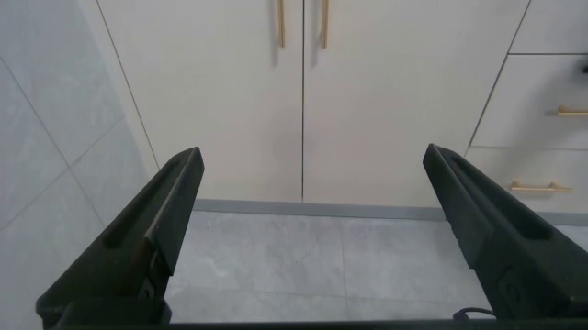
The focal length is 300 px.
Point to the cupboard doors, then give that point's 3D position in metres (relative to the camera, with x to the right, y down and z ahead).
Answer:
(303, 101), at (0.026, -0.159, 0.694)

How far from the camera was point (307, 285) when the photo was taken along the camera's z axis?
32.73 inches

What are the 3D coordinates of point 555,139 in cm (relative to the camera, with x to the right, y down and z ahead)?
(64.4, -7.4, 72.3)

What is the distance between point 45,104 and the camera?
0.526 m

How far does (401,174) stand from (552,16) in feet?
1.456

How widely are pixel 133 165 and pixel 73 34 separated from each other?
331 millimetres

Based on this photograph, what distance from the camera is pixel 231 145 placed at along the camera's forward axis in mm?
787

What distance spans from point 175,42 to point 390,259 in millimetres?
800

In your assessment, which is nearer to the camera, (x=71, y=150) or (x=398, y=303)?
(x=71, y=150)

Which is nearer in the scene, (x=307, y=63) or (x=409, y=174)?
(x=307, y=63)

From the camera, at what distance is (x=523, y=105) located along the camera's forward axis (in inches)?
26.28

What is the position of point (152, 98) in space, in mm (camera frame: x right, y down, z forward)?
(-336, -171, 713)

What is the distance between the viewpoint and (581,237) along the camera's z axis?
3.034ft

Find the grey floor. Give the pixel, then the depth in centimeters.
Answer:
(303, 261), 88.7 centimeters

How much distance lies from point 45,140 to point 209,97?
32.3 cm

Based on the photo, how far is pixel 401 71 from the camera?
24.89 inches

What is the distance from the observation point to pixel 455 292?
0.811m

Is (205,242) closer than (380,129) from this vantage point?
No

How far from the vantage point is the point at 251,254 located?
90.7cm
